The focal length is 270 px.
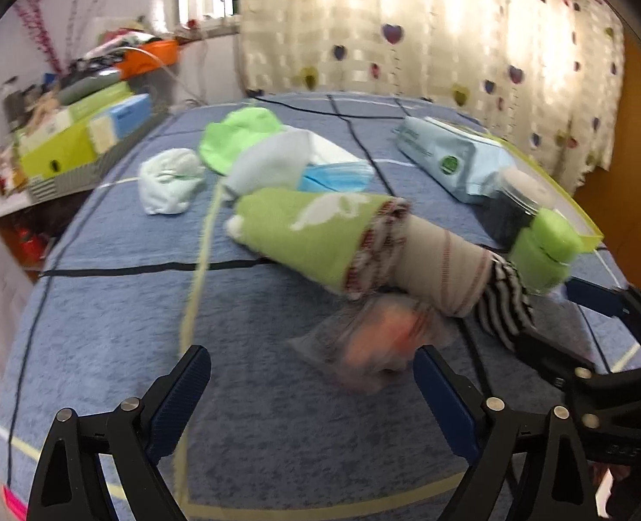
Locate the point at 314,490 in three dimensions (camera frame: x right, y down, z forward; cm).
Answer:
(-0.1, 10.3, 8.8)

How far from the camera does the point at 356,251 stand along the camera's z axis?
0.396ft

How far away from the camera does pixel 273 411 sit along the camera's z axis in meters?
0.114

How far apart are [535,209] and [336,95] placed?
19.99 inches

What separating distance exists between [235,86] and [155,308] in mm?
731

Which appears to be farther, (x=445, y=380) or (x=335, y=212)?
(x=335, y=212)

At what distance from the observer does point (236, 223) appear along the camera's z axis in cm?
17.0

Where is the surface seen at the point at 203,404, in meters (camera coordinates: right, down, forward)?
(-0.059, 0.073, 0.112)

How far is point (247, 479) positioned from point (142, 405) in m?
0.067

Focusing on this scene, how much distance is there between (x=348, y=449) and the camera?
103mm

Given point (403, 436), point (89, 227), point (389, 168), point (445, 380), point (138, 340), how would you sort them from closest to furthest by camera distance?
point (445, 380) < point (403, 436) < point (138, 340) < point (89, 227) < point (389, 168)

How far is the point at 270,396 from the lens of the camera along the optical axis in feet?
0.393

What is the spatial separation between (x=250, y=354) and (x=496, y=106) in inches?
36.88

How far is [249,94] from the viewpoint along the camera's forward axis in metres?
0.570

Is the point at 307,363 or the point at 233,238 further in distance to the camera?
the point at 233,238

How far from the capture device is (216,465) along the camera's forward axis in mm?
91

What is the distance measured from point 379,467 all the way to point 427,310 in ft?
0.285

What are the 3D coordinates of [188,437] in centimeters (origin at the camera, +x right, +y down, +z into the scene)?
(-6.5, 8.7, 9.9)

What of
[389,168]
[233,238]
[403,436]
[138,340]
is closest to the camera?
[403,436]

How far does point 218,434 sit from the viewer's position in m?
0.103

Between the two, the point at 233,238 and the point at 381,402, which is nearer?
the point at 381,402

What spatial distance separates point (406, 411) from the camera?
0.116 metres

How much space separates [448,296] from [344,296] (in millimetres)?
60
